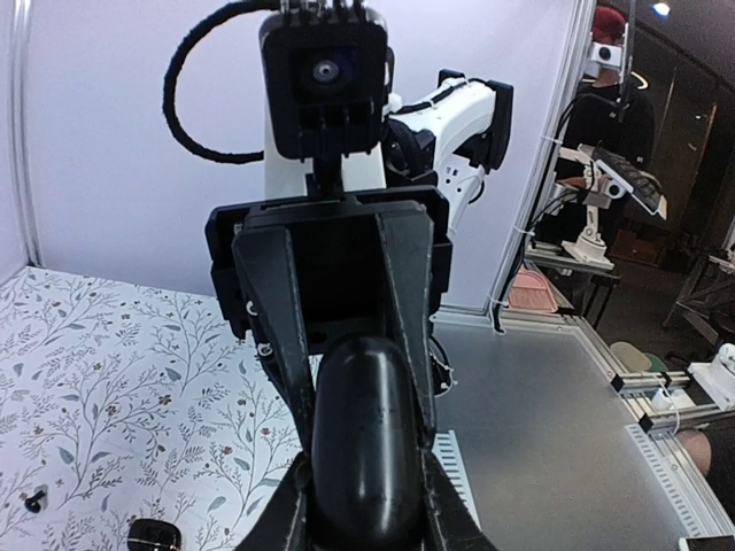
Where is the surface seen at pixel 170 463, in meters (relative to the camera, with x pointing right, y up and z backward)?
(-0.219, -0.219, -0.371)

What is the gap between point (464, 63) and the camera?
1.891 feet

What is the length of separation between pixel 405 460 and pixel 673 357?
10.390ft

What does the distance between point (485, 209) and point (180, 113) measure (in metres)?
0.571

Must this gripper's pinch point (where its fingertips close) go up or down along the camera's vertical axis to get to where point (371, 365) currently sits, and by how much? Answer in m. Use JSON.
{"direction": "up", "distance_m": 0.030}

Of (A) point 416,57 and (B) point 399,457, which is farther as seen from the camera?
(A) point 416,57

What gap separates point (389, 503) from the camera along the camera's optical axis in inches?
2.54

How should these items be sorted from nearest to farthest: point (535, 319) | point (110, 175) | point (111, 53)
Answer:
point (111, 53) → point (110, 175) → point (535, 319)

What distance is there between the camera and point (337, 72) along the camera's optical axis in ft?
0.344

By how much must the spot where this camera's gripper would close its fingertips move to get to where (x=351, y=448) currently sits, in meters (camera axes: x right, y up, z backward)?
(-0.003, 0.016, 0.021)

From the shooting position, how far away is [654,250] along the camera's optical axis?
353.5 centimetres

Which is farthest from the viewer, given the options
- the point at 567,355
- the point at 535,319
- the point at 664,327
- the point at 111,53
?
the point at 664,327

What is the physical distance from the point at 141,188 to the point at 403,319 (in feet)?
2.265

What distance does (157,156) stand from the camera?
613 mm

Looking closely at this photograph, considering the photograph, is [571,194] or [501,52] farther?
[571,194]

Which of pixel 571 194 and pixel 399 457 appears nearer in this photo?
pixel 399 457

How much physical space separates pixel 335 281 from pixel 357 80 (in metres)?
0.084

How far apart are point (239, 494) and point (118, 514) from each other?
13.6cm

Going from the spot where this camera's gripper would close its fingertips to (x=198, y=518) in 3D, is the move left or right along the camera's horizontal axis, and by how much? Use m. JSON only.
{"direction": "left", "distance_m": 0.170}

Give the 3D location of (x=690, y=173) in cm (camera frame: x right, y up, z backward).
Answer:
(345.3, 101.7, -305.8)

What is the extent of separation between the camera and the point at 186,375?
49.6 cm

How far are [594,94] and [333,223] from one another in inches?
24.03

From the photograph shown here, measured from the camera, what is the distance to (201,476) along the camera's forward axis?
36.7 cm

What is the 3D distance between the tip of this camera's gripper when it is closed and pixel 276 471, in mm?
367

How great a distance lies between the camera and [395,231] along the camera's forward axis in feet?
0.453

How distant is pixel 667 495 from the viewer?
0.401 metres

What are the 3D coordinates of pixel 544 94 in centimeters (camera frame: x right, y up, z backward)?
(32.2, 31.2, -60.0)
